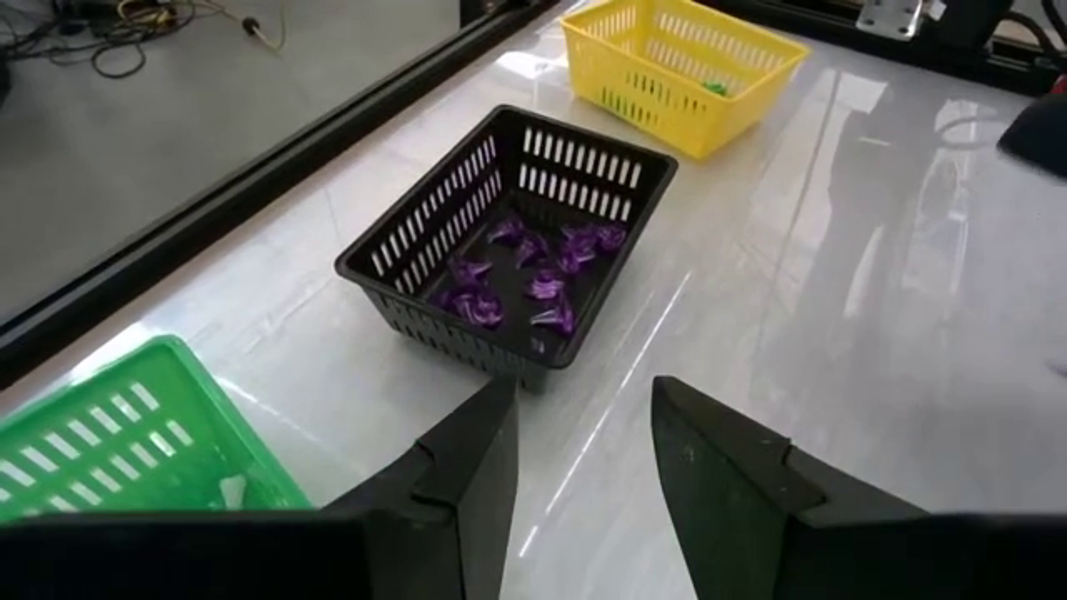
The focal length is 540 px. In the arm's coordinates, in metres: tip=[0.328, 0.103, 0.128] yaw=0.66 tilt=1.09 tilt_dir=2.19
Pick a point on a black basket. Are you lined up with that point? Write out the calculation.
Black basket: at (530, 167)
Where the gripper would land if it went straight down: (546, 585)
Error right in the picture ~ -0.008 m
Error up in the picture ~ 0.226 m
Picture right, in the arm's axes = (cos(yaw), sin(yaw)) = (cos(0.66), sin(0.66)) = (0.790, 0.613)
Picture up, in the arm's axes = (-sin(yaw), cos(yaw)) = (-0.613, 0.790)
Move = error right * picture right + error up * picture up = -0.008 * (0.790, 0.613) + 0.226 * (-0.613, 0.790) = (-0.145, 0.174) m
New position = tip + move = (0.328, 0.103) + (-0.145, 0.174) = (0.183, 0.277) m
Distance to move = sqrt((-0.145)**2 + 0.174**2) = 0.226 m
Lined up (within 0.02 m)? 0.226 >= 0.02, so no
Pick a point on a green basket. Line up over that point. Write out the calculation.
Green basket: at (139, 442)
Where the gripper would land if it went straight down: (546, 585)
Error right in the picture ~ -0.160 m
Error up in the picture ~ 0.042 m
Picture right, in the arm's axes = (cos(yaw), sin(yaw)) = (cos(0.66), sin(0.66)) = (0.790, 0.613)
Picture up, in the arm's axes = (-sin(yaw), cos(yaw)) = (-0.613, 0.790)
Move = error right * picture right + error up * picture up = -0.160 * (0.790, 0.613) + 0.042 * (-0.613, 0.790) = (-0.152, -0.065) m
New position = tip + move = (0.328, 0.103) + (-0.152, -0.065) = (0.176, 0.038) m
Distance to move = sqrt((-0.152)**2 + (-0.065)**2) = 0.165 m
Lined up before moving (within 0.02 m)? 0.165 >= 0.02, so no
